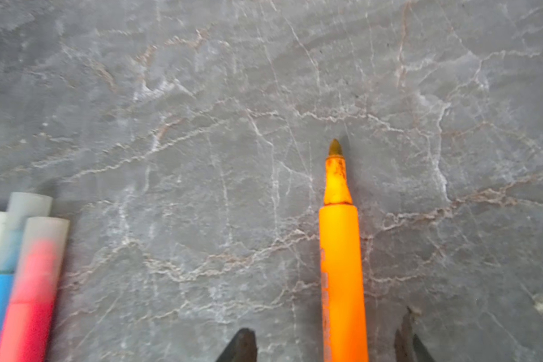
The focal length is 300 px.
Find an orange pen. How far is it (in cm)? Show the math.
Position in the image: (344, 324)
Endpoints: (321, 297), (363, 295)
Span in the image = sqrt((363 - 321)^2 + (297 - 295)^2) = 42 px
Actual span: about 1.5 cm
Distance = focal length * actual span / span in the image = 300 * 1.5 / 42 = 10.7 cm
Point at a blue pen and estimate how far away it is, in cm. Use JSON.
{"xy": [28, 204], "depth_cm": 15.2}
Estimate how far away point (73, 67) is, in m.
0.182
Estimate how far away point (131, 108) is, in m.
0.165
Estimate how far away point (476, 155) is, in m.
0.122
